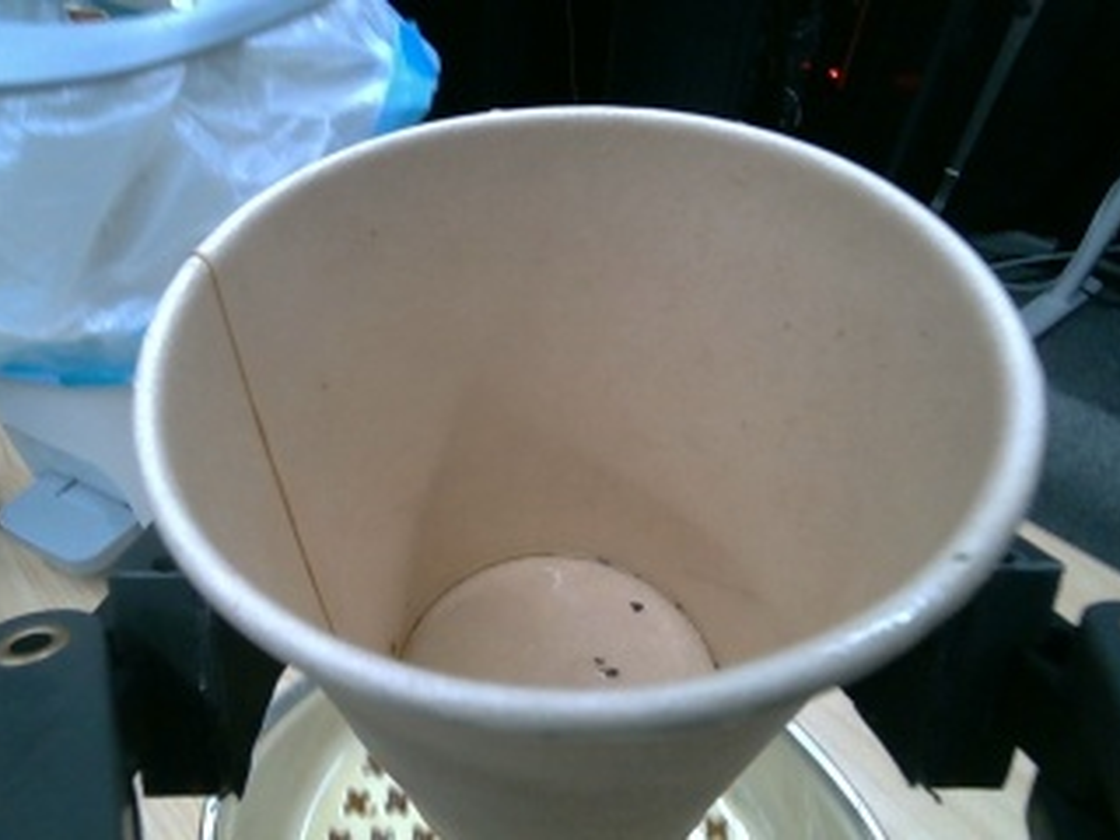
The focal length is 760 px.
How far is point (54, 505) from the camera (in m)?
0.38
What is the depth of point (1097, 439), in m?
1.40
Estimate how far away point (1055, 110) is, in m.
1.70
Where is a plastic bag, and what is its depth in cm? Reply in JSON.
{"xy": [19, 204], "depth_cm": 23.3}
